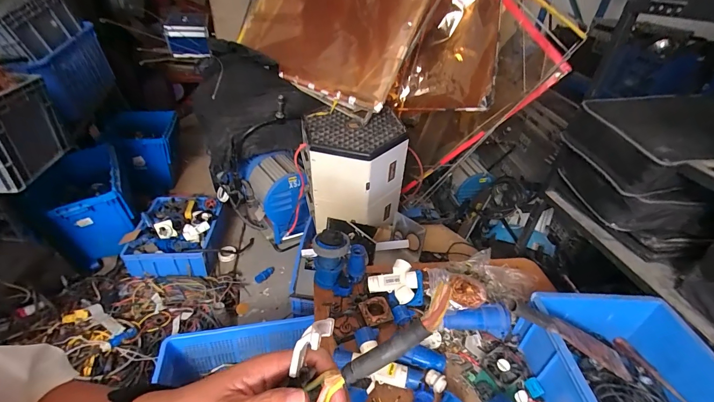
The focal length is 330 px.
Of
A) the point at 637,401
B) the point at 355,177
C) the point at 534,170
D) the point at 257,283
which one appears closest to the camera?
the point at 637,401

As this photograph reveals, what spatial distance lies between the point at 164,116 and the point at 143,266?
3.291 ft

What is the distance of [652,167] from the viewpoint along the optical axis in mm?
833

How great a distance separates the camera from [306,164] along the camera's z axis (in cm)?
161.8

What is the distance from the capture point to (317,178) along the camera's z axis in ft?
5.095

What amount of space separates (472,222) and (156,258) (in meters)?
1.747

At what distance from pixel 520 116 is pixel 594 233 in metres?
1.374

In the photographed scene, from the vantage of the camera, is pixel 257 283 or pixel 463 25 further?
pixel 257 283

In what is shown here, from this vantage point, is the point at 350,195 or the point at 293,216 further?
the point at 293,216

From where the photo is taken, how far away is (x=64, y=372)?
324 mm

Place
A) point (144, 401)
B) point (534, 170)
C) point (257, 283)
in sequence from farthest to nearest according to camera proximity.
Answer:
point (534, 170) > point (257, 283) > point (144, 401)

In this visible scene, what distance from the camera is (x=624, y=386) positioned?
0.759 m

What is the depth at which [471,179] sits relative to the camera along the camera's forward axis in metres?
2.300

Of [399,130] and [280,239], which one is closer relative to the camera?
[399,130]

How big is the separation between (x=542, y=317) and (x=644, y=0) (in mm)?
939

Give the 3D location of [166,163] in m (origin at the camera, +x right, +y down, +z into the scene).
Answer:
(-1.328, -0.260, 2.275)

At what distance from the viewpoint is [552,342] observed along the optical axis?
28.96 inches

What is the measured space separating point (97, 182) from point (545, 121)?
281.2 cm

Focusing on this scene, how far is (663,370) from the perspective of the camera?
0.849 m

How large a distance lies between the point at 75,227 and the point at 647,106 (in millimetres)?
2424

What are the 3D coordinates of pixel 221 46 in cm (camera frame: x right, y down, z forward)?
(-69.2, -78.8, 166.4)

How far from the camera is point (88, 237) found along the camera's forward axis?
1.717 meters

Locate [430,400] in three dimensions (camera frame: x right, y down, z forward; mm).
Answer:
(172, 468, 767)
